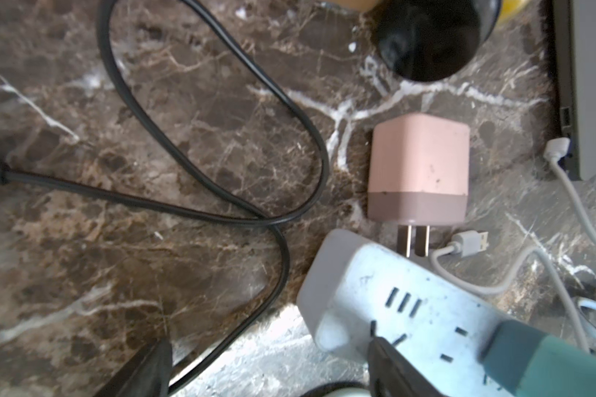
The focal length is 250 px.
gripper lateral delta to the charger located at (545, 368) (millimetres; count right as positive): 103
